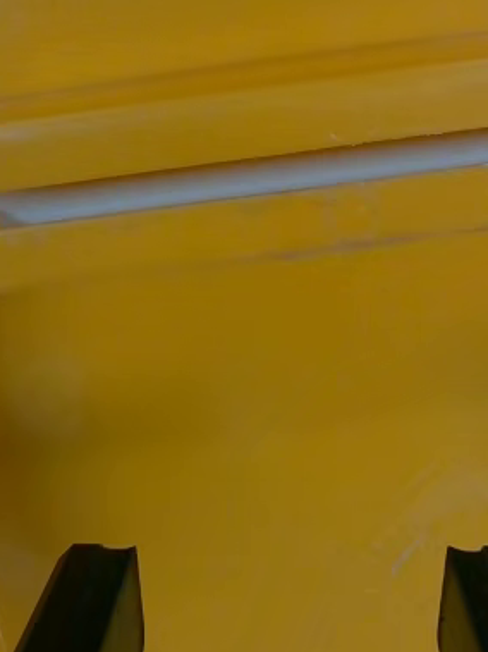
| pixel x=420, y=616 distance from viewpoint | 0.27 m |
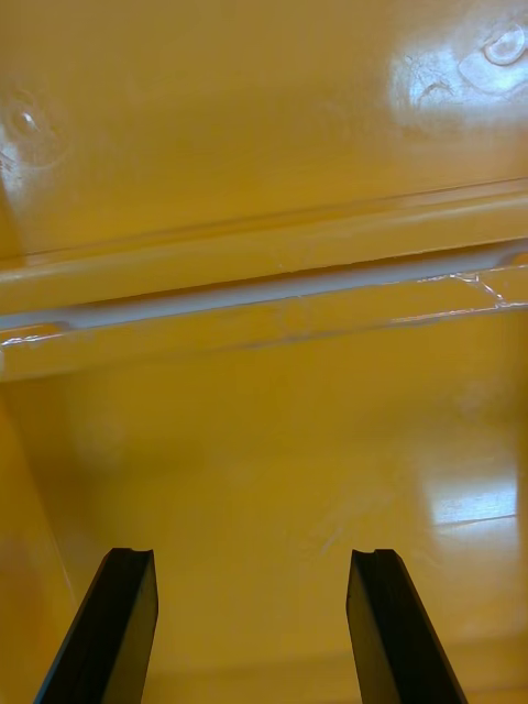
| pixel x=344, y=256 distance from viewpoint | 0.14 m |
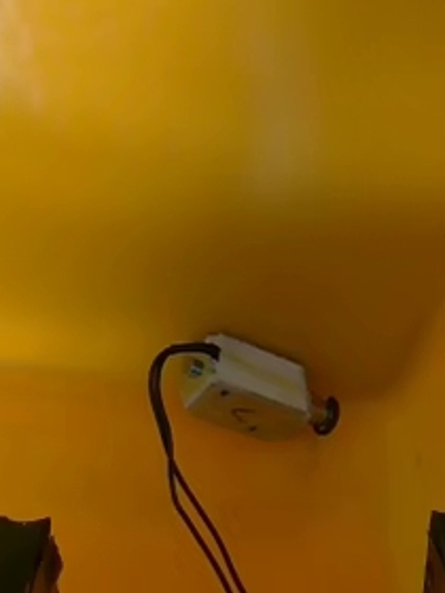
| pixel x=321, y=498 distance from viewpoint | 0.15 m |
